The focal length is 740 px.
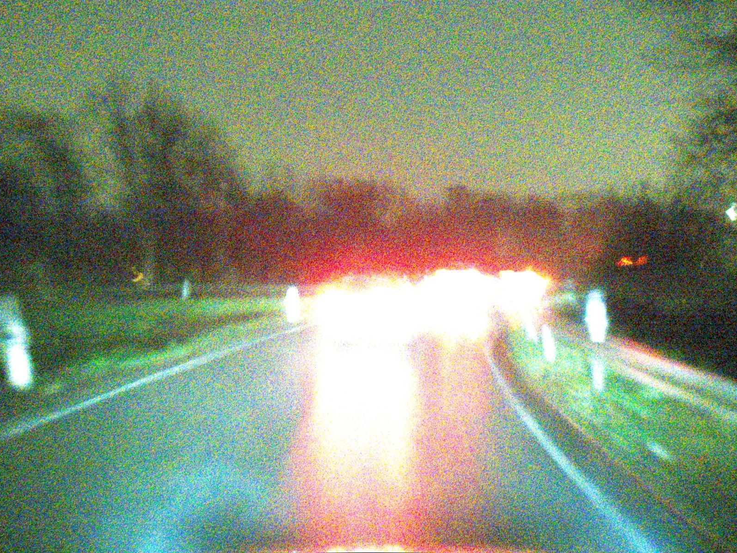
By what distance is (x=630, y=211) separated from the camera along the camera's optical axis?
77.0ft

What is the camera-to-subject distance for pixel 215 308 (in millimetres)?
33895

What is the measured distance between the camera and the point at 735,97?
11.9 metres

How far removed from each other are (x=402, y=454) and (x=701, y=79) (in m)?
6.91

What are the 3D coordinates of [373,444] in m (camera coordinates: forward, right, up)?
(6.87, 0.05, -1.48)

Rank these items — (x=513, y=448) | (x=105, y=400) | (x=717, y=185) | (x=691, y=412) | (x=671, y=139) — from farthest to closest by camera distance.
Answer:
1. (x=717, y=185)
2. (x=671, y=139)
3. (x=105, y=400)
4. (x=691, y=412)
5. (x=513, y=448)

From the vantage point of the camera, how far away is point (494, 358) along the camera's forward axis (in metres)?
14.3

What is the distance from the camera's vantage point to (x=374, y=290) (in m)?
14.3

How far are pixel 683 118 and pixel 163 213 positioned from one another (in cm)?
4591

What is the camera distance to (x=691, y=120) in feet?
35.6

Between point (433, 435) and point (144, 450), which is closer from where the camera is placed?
point (144, 450)

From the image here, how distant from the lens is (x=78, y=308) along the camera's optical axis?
31.1 meters

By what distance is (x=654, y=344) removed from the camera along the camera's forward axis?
14535 millimetres

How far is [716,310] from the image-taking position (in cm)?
1296

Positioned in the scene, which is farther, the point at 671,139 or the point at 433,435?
the point at 671,139

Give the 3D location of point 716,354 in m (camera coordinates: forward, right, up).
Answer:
(14.16, 6.63, -1.41)

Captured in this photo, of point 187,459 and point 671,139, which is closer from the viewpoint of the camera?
point 187,459

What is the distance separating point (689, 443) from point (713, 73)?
5.78m

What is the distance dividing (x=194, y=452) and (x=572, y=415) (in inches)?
170

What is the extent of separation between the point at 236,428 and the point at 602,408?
4.10 metres

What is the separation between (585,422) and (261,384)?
15.1ft

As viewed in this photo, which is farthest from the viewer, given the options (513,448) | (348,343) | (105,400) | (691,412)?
(348,343)

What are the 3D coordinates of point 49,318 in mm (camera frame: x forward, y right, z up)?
(26855, -11519, -1446)
